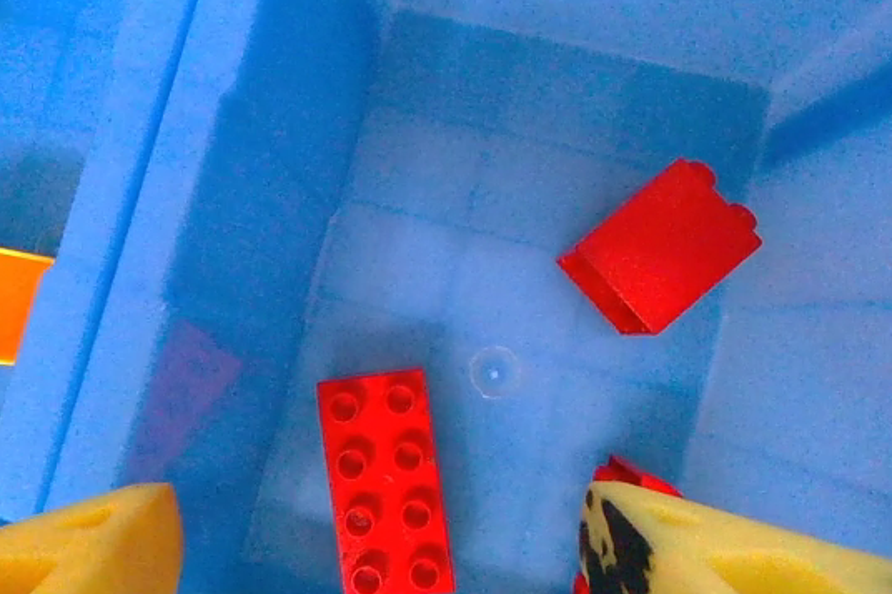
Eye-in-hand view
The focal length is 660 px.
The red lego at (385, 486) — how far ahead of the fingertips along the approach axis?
7.3 cm.
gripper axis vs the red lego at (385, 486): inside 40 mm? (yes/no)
No.
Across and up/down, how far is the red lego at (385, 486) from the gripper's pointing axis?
Right: 0.3 cm and down: 6.5 cm.
